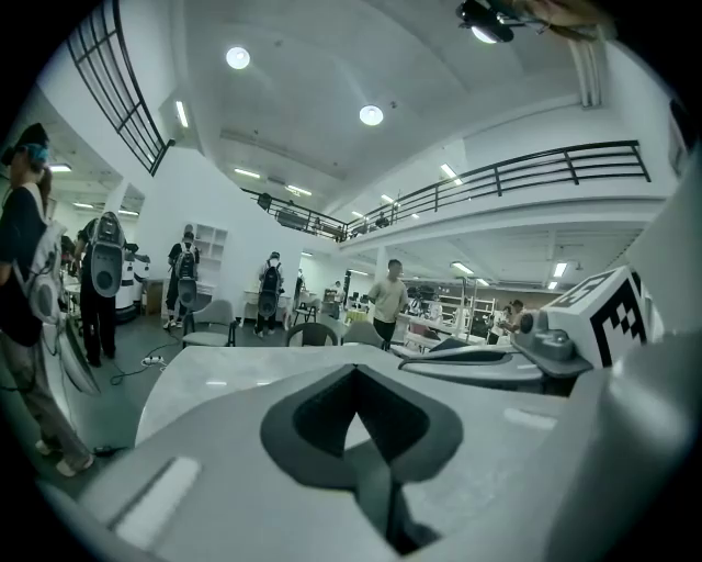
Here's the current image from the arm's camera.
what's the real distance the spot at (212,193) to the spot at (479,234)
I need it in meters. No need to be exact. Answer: Around 5.21 m.
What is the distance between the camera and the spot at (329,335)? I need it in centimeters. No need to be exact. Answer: The spot at (329,335) sits about 176 cm away.
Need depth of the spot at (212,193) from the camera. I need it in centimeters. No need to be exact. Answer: The depth is 256 cm.
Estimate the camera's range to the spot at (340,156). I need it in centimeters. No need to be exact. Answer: It's roughly 480 cm from the lens.
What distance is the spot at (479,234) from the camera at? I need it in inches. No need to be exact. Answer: Approximately 95 in.
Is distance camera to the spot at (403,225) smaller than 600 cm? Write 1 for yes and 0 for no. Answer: 1
